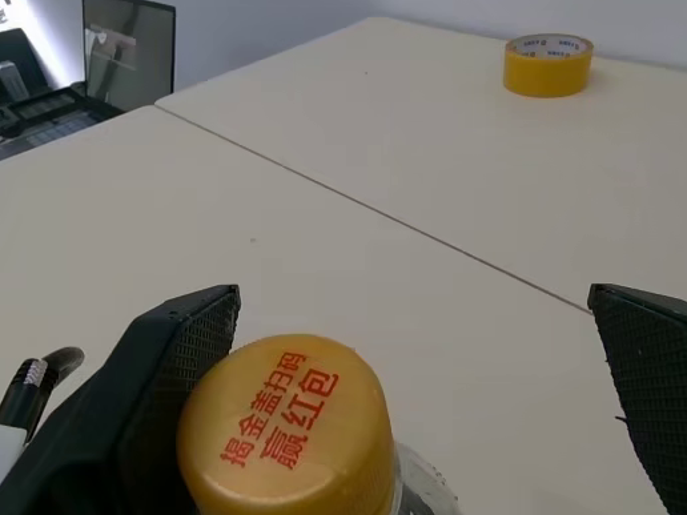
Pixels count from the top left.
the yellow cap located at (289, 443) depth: 6.8 centimetres
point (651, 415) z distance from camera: 8.0 centimetres
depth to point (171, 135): 51.8 centimetres
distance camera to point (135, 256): 36.5 centimetres
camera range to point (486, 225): 34.6 centimetres
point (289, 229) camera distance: 37.2 centimetres
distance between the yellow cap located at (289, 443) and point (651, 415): 5.6 centimetres
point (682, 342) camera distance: 7.2 centimetres
